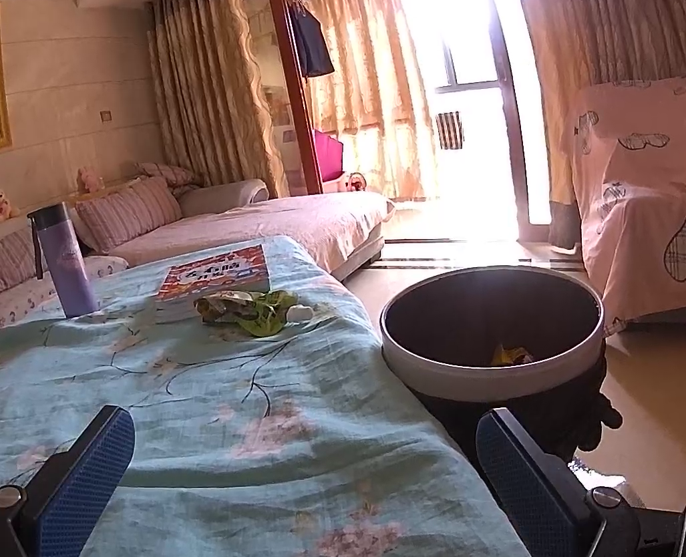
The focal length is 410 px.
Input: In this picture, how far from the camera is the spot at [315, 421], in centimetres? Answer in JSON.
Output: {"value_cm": 26.8}
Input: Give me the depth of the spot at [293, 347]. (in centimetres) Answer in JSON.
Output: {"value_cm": 38.6}
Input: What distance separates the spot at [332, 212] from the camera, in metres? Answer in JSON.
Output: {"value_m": 1.828}
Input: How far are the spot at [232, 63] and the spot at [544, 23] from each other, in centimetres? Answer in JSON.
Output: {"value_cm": 193.3}
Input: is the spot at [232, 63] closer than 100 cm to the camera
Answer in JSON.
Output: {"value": false}
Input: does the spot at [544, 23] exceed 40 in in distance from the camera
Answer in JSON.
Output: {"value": true}
